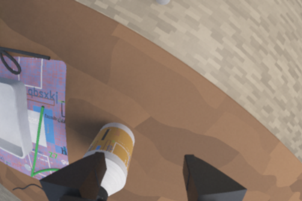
(1) Find the depth of the bottle. Use a full sentence.
Solution: Along the camera's viewing axis, the bottle is 17.9 cm out.
(2) Find the depth of the tray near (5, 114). Use a full sentence.
Solution: Along the camera's viewing axis, the tray is 24.3 cm out.
(3) Find the depth of the coin. Use a full sentence.
Solution: Along the camera's viewing axis, the coin is 28.8 cm out.
(4) I need to center on the tray. Shift left or right? Use a full sentence.
Solution: To line up with the tray, the gripper must shift left.
(5) sideways offset the bottle vs gripper
Use a full sentence.
Solution: The lateral move that lines the hand up with the bottle is 3.7 cm left.
(6) Calculate the gripper-frame translation, excluding approach, that aligns the gripper with the coin. Use a full sentence.
Solution: The horizontal and vertical correction to target the coin is 29.5 cm left and 14.0 cm down.
